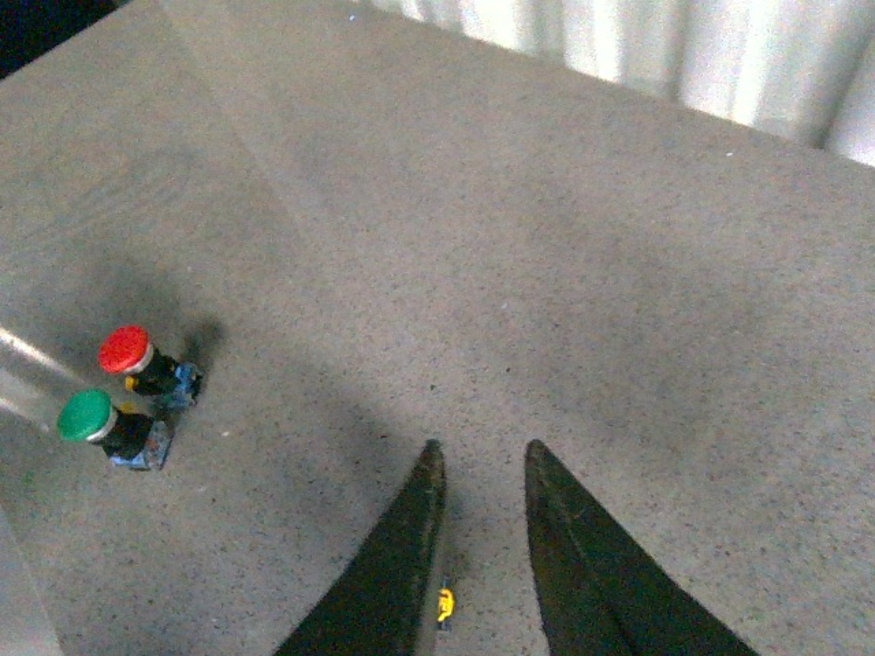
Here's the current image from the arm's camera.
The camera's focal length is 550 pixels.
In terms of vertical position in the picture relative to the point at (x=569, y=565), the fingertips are further up.
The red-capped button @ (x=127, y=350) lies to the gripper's left.
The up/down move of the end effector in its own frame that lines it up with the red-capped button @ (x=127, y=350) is 12.9 cm down.
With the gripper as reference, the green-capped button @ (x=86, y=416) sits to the left.
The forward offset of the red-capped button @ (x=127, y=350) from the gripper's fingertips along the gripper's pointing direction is 24.5 cm.
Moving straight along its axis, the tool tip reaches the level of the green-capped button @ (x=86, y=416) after 20.5 cm.
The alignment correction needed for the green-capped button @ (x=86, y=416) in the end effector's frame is 24.0 cm to the left and 15.5 cm down.
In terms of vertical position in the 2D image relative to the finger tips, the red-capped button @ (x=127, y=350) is further up.
